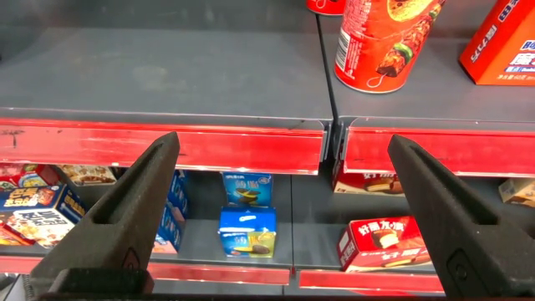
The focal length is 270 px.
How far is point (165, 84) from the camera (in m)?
0.249
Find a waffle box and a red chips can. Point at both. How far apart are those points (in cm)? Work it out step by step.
Waffle box: at (381, 243), depth ≈ 45.9 cm
Red chips can: at (385, 29), depth ≈ 19.8 cm
Offset in the image plane ≈ 26.9 cm
Depth offset = 45.9 − 19.8 = 26.1 cm
Straight-line distance = √(offset in the image plane² + depth offset²) = √(26.9² + 26.1²) = 37.5 cm
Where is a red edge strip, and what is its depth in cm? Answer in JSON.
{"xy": [272, 274], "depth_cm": 55.3}
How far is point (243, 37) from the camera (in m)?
0.300
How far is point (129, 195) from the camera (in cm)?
8.5
